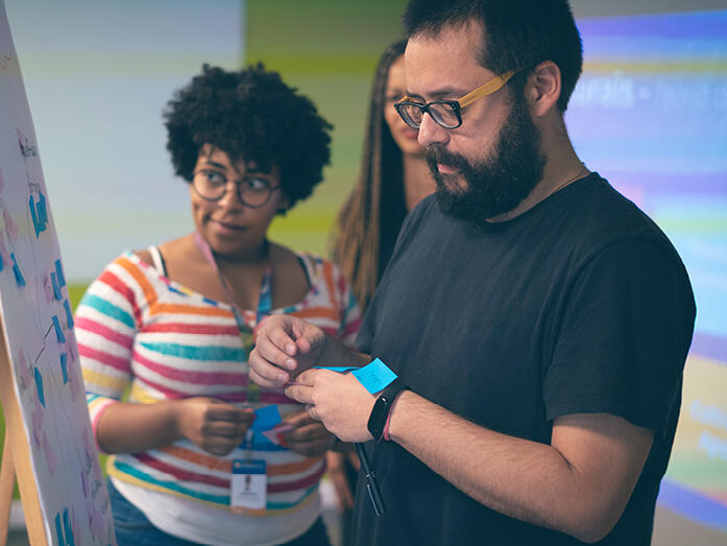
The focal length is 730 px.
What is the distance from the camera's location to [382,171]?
2315 millimetres

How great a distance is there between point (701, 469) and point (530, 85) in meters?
1.52

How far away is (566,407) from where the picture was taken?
0.97 meters

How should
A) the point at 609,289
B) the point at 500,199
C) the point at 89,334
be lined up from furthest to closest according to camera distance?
the point at 89,334, the point at 500,199, the point at 609,289

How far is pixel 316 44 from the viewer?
11.2 ft

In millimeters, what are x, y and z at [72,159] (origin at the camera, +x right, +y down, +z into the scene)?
(-1275, -498, 3196)

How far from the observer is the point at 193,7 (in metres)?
3.25

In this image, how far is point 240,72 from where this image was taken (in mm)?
1868

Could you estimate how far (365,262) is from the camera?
2.28m

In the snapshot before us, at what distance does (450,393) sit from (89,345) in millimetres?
815

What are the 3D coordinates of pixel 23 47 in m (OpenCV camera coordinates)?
(-1.44, -0.95, 3.09)

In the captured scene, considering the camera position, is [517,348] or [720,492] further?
[720,492]

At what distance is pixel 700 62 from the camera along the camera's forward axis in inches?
84.5

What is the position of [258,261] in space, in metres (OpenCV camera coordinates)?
(-0.25, -0.03, 1.77)

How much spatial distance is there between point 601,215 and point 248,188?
0.88 m

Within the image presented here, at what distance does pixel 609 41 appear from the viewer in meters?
2.52

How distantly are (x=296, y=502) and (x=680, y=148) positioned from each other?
5.00ft

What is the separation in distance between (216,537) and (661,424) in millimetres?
995

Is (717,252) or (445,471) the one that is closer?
(445,471)

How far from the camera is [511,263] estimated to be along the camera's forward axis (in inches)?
45.2

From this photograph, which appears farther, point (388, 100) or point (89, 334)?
point (388, 100)

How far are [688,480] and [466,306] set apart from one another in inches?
55.8

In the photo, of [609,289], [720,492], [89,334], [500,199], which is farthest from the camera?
[720,492]
